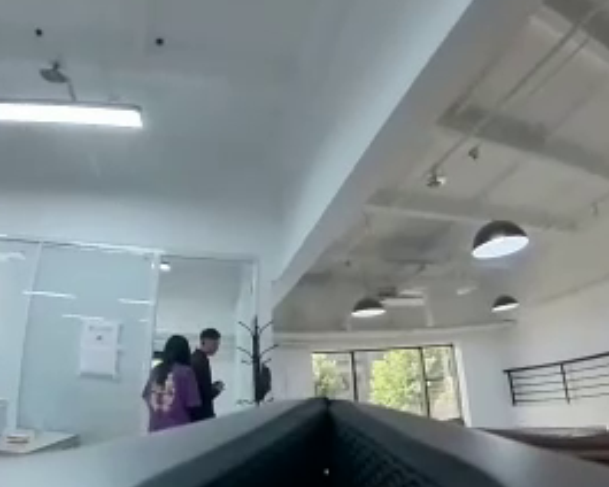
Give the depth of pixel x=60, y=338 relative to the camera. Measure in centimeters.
273.7 cm
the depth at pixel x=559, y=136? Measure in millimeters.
3619 mm
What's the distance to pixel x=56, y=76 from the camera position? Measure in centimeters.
185.7 cm
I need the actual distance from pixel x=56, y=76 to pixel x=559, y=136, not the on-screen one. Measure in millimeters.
5111 mm
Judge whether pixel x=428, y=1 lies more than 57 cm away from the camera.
yes
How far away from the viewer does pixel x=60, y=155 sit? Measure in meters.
3.263 m
